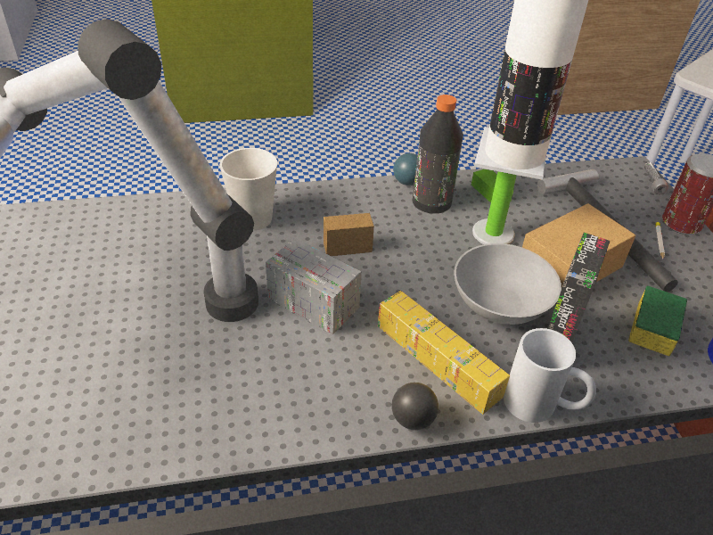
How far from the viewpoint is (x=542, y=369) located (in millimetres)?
772

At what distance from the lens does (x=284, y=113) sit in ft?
8.482

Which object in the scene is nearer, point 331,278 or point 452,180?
point 331,278

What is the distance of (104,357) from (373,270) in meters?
0.402

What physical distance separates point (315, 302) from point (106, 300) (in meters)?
0.306

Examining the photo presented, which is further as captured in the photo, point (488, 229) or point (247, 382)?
point (488, 229)

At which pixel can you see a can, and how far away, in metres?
[692, 196], 1.077 metres

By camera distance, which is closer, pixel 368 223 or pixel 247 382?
pixel 247 382

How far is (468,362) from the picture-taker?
845 mm

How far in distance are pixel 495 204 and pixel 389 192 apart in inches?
8.13

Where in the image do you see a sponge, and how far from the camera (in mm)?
(658,321), 923 mm

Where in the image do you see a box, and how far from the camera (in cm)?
[578, 285], 80.3 cm

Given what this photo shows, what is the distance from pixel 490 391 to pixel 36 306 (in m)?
0.634

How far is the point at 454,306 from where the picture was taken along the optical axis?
0.982m

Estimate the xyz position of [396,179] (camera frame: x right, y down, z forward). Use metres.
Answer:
(0.071, -0.158, 1.209)

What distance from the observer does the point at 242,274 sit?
0.916 meters

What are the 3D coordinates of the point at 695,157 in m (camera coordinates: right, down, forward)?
(0.543, -0.176, 1.077)

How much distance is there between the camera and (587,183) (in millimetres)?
1204

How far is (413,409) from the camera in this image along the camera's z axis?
78.8 cm

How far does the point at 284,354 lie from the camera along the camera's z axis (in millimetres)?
903
